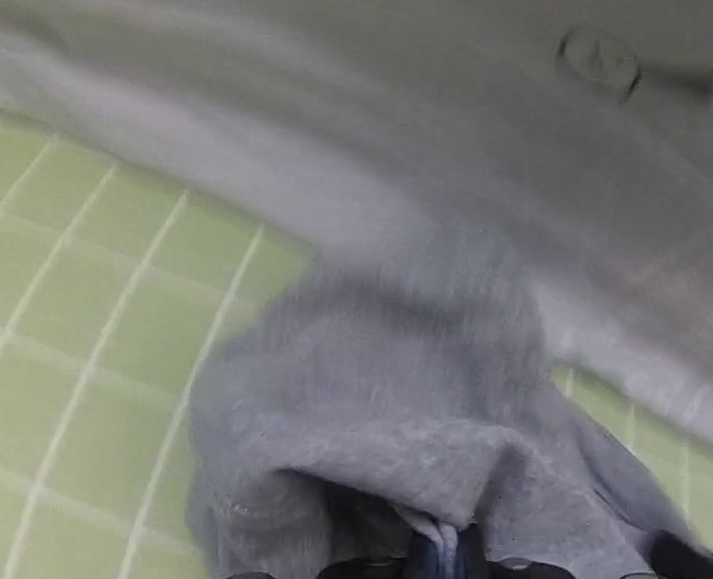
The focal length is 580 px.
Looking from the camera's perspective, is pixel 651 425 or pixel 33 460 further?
pixel 651 425

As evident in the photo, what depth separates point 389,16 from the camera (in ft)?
0.569

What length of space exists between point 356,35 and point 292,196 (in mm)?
74

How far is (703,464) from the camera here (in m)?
0.234

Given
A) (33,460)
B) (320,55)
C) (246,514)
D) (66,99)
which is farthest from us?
(66,99)

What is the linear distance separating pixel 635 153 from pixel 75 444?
0.686 ft

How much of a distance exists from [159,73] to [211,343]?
11.3cm

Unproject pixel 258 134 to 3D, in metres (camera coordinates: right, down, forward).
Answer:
(-0.041, -0.063, 0.227)

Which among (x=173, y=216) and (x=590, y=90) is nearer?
(x=590, y=90)

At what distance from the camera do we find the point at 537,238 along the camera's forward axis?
0.228 m

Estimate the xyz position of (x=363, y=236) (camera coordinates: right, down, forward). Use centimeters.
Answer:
(0.3, -2.1, 23.3)

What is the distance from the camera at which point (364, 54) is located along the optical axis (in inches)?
7.43

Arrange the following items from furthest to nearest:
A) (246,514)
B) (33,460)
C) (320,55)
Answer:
(320,55), (33,460), (246,514)

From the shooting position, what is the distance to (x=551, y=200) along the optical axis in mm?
211

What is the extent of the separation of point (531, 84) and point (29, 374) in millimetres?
191

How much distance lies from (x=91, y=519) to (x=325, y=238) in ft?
0.454

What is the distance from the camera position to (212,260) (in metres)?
0.221

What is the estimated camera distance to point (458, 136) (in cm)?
20.3

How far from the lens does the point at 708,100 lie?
5.88 inches

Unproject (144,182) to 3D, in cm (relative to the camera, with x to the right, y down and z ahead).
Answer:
(-9.1, -4.8, 23.4)

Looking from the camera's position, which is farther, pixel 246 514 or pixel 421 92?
pixel 421 92

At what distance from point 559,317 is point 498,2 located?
137 mm

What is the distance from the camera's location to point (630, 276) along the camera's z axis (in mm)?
223
